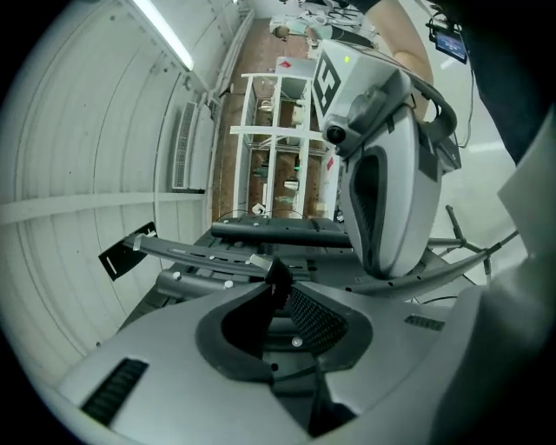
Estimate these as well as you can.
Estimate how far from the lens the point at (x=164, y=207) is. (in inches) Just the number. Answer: 58.7
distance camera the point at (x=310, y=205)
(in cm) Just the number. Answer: 232.5
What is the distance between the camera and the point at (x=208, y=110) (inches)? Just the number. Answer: 66.3
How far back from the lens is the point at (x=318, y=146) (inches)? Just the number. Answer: 83.3
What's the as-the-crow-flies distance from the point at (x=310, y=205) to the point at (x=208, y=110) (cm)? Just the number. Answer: 244.4
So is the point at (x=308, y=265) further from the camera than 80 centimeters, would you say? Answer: nope
